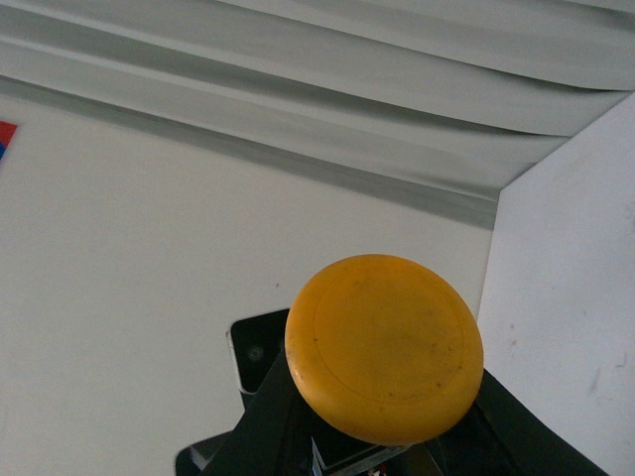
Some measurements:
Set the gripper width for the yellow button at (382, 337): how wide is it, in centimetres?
Around 3.6 cm.
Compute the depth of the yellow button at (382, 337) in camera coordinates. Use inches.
Around 2.8 in.
